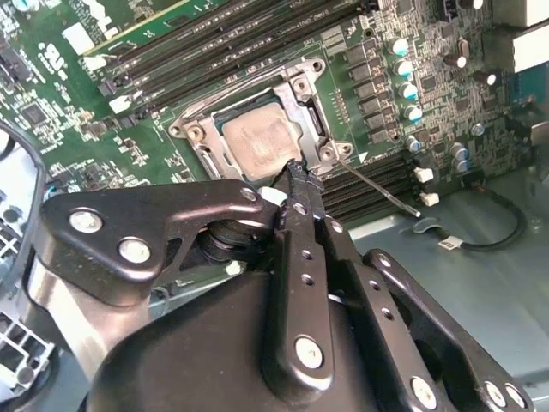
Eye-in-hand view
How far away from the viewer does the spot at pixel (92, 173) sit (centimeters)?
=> 22.8 cm or so.
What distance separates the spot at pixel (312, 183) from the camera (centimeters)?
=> I'd say 15.1 cm.
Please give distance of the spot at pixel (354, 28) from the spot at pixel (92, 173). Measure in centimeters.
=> About 18.7 cm.
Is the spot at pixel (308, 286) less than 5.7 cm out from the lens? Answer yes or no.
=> No.
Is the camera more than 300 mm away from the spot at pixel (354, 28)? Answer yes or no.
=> No.
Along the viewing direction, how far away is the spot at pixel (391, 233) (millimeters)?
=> Its depth is about 242 mm.
